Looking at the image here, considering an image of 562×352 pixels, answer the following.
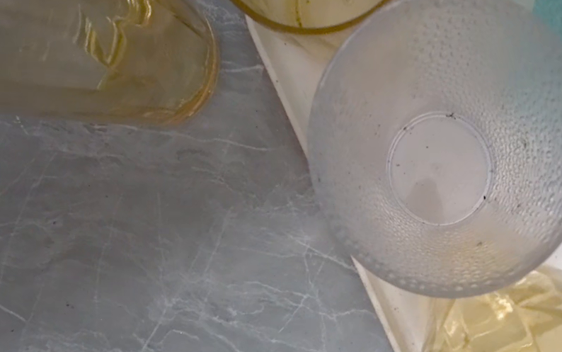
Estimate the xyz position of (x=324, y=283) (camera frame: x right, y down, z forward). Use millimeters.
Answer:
(22, 49, 233)

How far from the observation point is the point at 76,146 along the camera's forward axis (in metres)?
0.274

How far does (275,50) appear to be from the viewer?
0.240m

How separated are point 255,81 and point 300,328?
11.4cm

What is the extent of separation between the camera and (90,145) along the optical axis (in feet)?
0.893

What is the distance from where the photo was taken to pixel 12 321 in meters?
0.282

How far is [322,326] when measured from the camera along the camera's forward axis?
0.232 m

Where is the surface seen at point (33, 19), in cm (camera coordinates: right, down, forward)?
(-5.7, -3.5, 14.4)

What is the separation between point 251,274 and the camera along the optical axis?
244mm

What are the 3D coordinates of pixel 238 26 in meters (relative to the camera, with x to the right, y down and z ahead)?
(-0.016, -0.065, 0.251)

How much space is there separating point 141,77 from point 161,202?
75 mm

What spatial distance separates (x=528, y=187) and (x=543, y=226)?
0.011 metres

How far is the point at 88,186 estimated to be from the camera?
0.272m

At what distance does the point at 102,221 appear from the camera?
26.9 centimetres

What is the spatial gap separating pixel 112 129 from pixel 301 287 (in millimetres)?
117

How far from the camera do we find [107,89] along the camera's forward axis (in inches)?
7.50
